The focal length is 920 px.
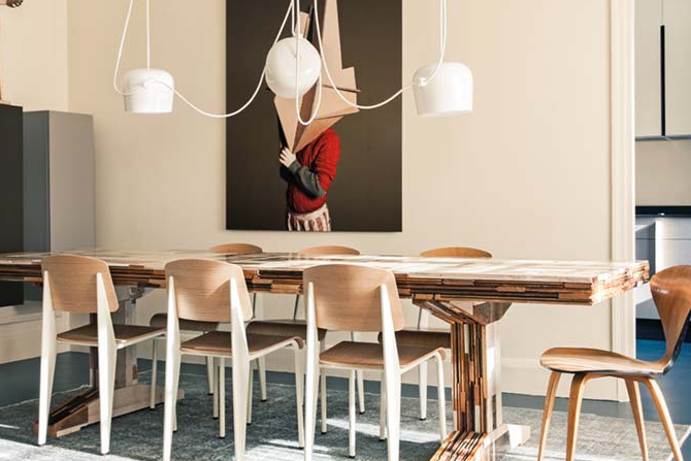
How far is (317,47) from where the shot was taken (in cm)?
592

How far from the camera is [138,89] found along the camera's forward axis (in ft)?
14.1

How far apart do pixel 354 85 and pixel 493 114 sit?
94 centimetres

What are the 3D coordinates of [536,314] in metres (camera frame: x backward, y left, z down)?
(-5.41, -1.11, 0.48)

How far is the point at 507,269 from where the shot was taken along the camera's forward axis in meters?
3.73

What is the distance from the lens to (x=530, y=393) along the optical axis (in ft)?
17.8

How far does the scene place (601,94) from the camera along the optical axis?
515 cm

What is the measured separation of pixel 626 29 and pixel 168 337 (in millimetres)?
3014

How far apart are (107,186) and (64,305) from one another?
2.86 meters

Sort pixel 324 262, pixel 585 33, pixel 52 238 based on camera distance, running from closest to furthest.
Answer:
pixel 324 262, pixel 585 33, pixel 52 238

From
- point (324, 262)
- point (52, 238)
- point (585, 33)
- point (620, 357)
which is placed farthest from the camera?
point (52, 238)

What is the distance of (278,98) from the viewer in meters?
6.08

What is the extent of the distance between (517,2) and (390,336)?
2.76m

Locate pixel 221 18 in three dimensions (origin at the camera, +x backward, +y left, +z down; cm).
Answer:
(-633, 86, -147)

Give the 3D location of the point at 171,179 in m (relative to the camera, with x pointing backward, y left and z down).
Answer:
(-6.56, 1.24, -0.36)

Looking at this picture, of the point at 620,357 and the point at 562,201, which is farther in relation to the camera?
the point at 562,201

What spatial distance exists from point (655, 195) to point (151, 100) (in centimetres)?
482

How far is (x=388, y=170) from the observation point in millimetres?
5753

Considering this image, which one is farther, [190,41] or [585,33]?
[190,41]

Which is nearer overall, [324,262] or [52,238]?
[324,262]

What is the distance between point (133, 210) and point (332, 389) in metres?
2.18

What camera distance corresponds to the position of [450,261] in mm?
4269

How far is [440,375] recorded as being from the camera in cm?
431
